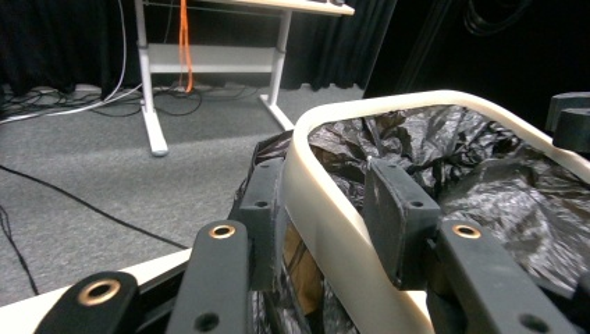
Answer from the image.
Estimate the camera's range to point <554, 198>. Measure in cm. Looks like 17.0 cm.
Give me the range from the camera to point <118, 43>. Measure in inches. The depth is 60.5 in.
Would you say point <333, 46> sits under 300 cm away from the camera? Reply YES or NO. YES
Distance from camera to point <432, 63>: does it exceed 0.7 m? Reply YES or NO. YES
